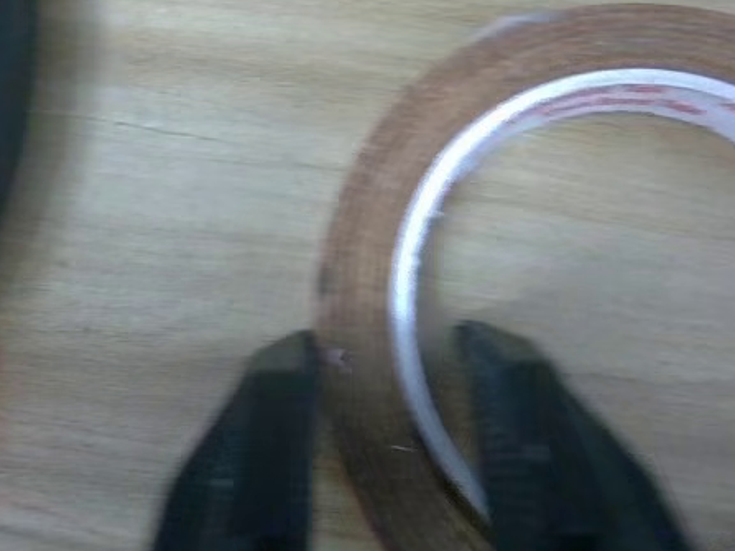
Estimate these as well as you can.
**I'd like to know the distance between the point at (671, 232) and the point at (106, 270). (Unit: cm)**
9.9 cm

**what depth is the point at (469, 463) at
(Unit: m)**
0.099 m

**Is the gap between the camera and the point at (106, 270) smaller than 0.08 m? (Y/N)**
N

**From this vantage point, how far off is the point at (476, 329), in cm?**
9.4 cm

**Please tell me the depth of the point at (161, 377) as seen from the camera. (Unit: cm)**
10.9 cm

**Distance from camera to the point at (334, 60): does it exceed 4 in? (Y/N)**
Y

